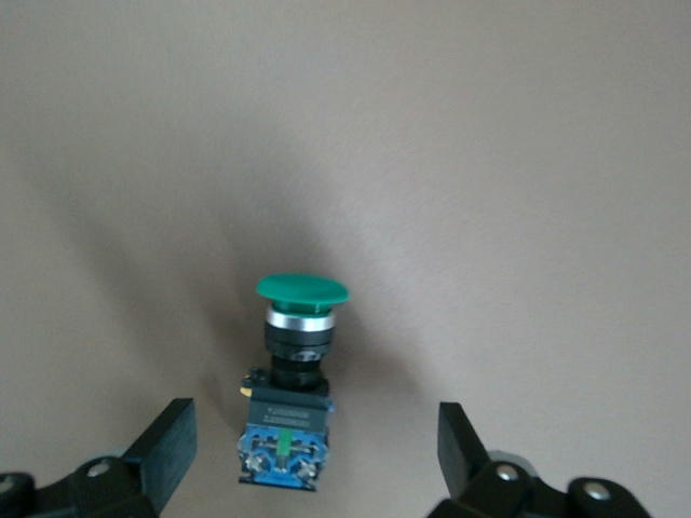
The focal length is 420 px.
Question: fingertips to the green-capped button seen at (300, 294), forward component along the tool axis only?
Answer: 0.5 cm.

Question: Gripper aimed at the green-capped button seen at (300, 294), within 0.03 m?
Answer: No.

